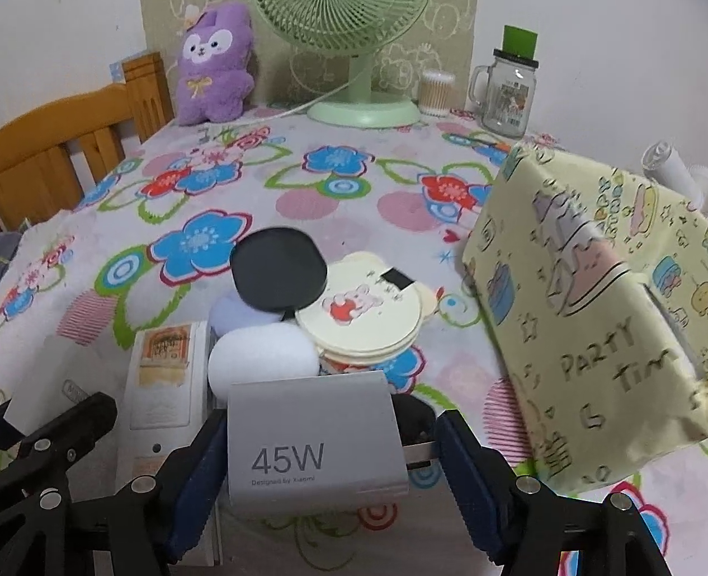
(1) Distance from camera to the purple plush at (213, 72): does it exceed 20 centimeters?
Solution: yes
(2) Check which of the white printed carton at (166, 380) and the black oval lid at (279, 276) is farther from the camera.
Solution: the black oval lid
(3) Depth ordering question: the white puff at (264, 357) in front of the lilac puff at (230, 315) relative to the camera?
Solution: yes
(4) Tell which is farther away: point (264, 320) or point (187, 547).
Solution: point (264, 320)
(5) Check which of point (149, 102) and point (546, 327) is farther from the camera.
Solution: point (149, 102)
